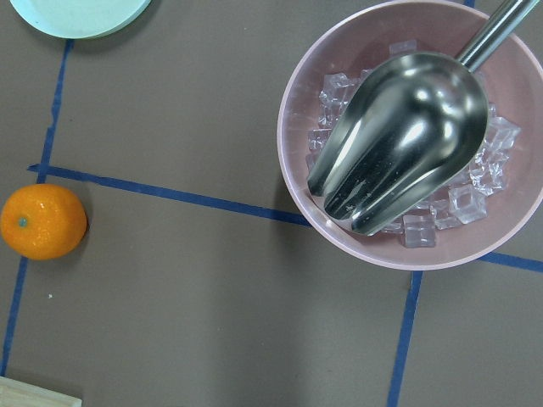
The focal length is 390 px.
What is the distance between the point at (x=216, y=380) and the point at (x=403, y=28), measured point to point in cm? 36.8 centimeters.
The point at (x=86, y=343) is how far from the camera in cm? 41.2 centimeters.
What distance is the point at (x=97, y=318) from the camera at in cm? 41.2 centimeters.
